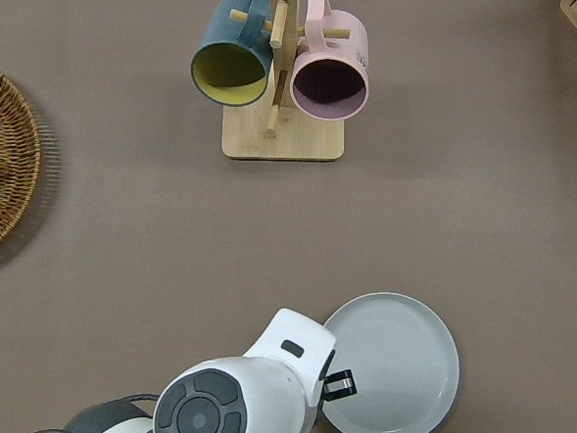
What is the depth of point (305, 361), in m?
0.614
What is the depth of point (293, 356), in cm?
61.7
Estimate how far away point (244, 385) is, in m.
0.494
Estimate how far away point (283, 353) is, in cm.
61.9
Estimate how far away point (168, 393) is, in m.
0.490
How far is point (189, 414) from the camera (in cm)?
48.0
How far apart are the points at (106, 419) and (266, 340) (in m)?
0.155
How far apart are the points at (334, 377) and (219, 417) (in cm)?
27.4
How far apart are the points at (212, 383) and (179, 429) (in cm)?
3.8
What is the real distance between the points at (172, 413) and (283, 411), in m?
0.092
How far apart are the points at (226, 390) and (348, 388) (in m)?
0.262
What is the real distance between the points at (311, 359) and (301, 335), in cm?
2.4
